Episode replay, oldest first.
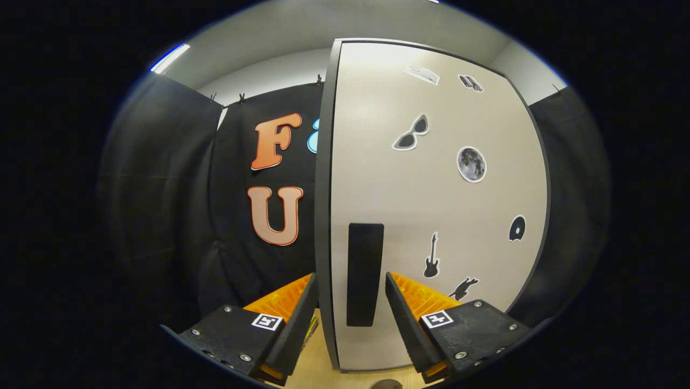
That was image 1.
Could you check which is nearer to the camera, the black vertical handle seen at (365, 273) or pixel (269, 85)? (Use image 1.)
The black vertical handle seen at (365, 273).
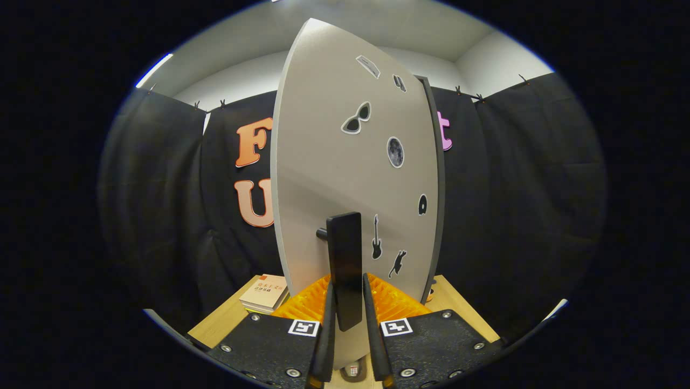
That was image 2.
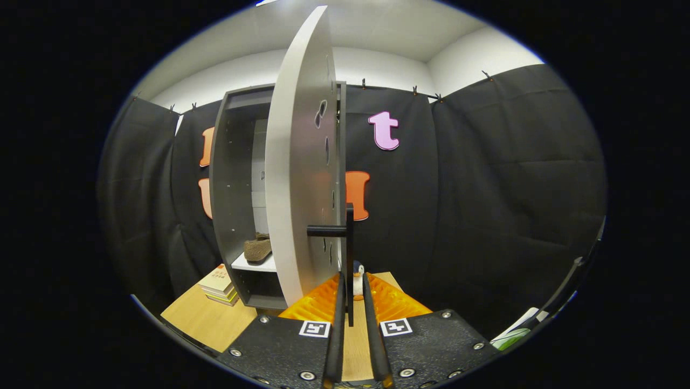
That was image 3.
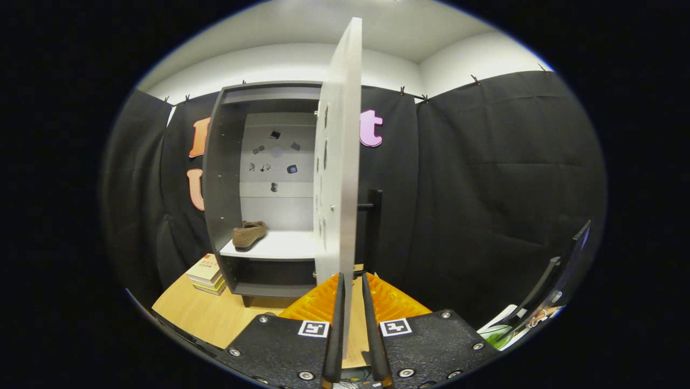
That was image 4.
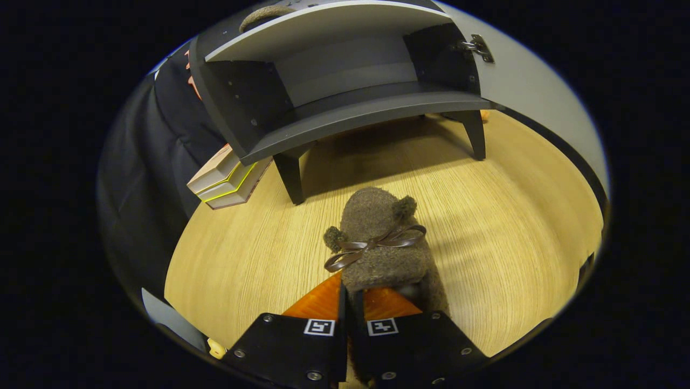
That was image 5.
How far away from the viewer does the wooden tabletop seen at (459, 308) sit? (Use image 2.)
That's 0.473 m.
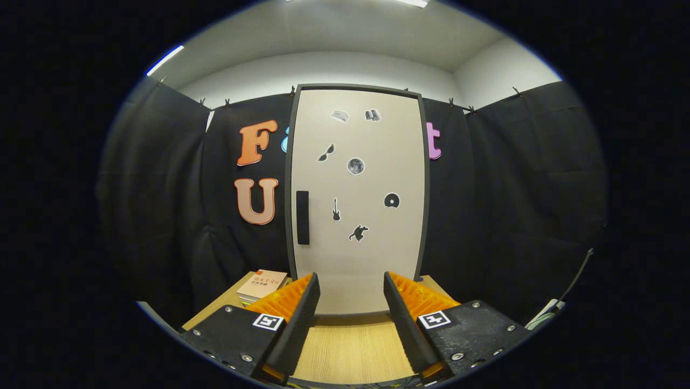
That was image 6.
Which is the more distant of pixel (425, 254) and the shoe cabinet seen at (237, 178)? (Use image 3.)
Pixel (425, 254).
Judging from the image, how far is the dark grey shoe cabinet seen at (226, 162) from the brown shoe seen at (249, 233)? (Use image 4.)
Just about 0.303 m.
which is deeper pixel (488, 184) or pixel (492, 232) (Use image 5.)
That's pixel (488, 184).
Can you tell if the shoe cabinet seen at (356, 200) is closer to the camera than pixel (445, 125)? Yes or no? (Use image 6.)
yes
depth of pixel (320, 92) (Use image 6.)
0.281 m.
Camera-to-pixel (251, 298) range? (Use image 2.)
Maybe 0.526 m.
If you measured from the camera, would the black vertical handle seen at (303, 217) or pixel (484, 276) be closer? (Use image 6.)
That's the black vertical handle seen at (303, 217).
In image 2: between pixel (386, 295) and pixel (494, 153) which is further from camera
Pixel (494, 153) sits farther back.
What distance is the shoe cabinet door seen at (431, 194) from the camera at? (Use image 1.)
0.154 m from the camera.
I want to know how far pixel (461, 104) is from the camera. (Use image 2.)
0.863 m or so.
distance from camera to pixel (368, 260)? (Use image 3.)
The depth is 1.039 m.
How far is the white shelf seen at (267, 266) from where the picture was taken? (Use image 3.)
Around 0.467 m.
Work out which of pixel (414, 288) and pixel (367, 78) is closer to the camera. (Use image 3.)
Pixel (367, 78) is nearer.
